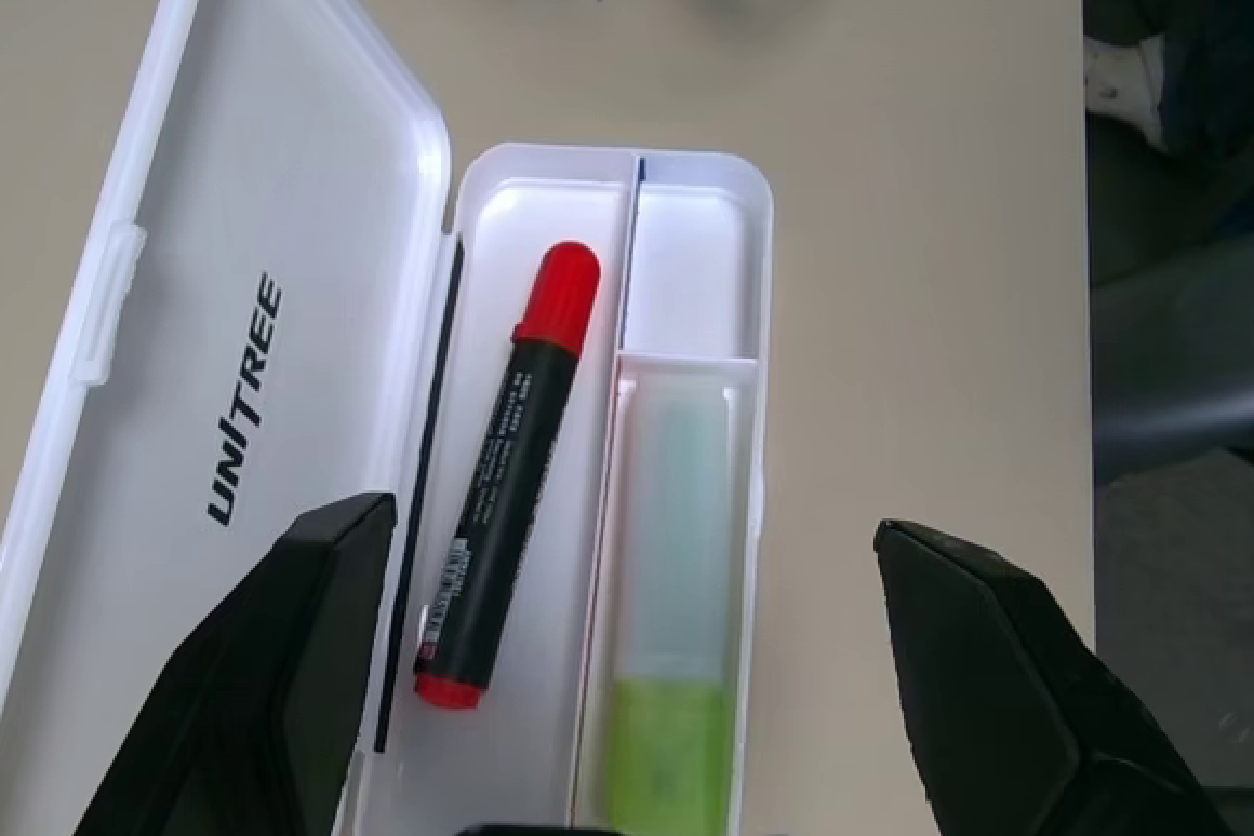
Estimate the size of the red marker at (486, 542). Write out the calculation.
Actual size ≈ 12.5 cm
Endpoints: (441, 706), (571, 242)
Size in pixels = √((571 − 441)² + (706 − 242)²) = 482 px
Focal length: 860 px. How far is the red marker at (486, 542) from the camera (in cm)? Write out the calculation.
Distance = focal length × actual size ÷ size in pixels = 860 × 12.5 ÷ 482 = 22.3 cm
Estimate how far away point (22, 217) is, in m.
0.257
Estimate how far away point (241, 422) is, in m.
0.175
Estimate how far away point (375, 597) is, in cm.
11.3
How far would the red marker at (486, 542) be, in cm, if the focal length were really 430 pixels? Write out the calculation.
Distance = focal length × actual size ÷ size in pixels = 430 × 12.5 ÷ 482 = 11.2 cm
